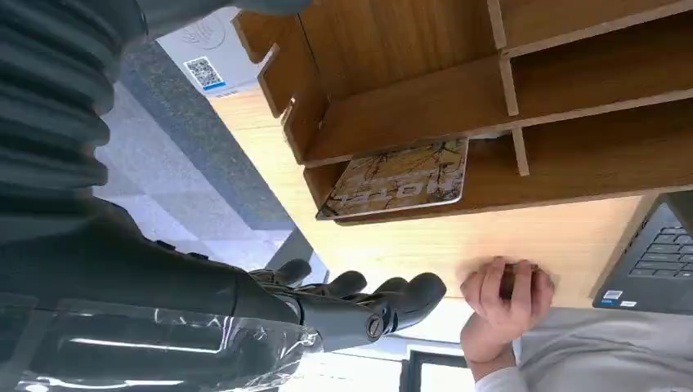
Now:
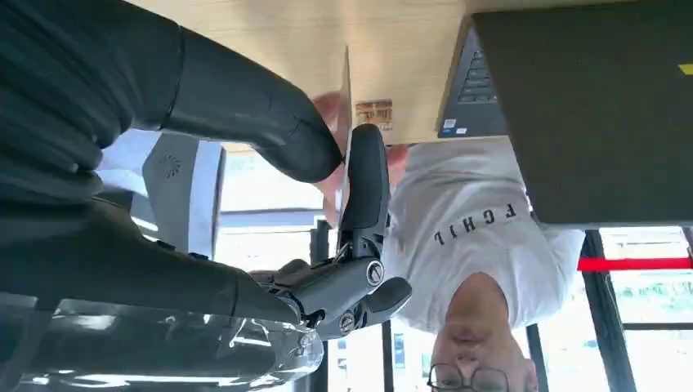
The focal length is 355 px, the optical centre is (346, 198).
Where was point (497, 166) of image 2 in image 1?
[668, 339]
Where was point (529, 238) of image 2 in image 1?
out of view
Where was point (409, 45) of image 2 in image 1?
[572, 215]
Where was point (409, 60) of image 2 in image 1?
[569, 228]
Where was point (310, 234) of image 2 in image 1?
[401, 365]
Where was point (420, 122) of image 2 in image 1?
[570, 287]
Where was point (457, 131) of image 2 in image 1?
[622, 303]
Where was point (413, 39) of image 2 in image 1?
[578, 210]
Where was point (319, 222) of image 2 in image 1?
[412, 353]
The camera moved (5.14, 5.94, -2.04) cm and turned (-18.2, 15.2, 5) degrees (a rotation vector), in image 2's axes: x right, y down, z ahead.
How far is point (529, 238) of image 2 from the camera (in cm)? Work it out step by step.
Same point in image 1: out of view, so can't triangulate
Depth ≈ 78.8 cm
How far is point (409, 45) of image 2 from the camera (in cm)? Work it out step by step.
Same point in image 1: (572, 215)
Lens distortion: small
Without the rotation = (572, 215) rotated by (18.2, -15.2, -5) degrees = (458, 90)
Disparity in x = 458 - 409 = 49 px
Pixels from centre = 458 - 346 = 112 px
Depth = (focal length × move right - pixels from centre × move ahead) / disparity = (355 × 5.14 - 112 × (-2.04)) / 49 = (1824.7 - (-228.48)) / 49 = 2053.18 / 49 = 41.9 cm
